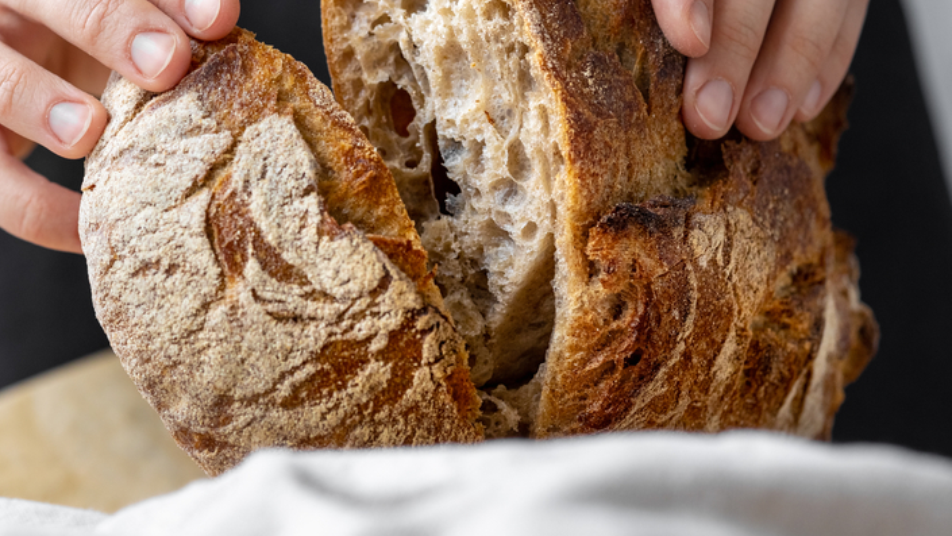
the depth at the bread loaf at (x=465, y=195)?
Answer: 15.6 inches
Distance, the bread loaf at (x=465, y=195) to pixel (x=692, y=157)?
Answer: 2.8 inches
How far from the camera would you say pixel (x=462, y=30) is?
Answer: 15.3 inches
For this image, determine the depth of pixel (x=149, y=169).
Answer: 14.8 inches
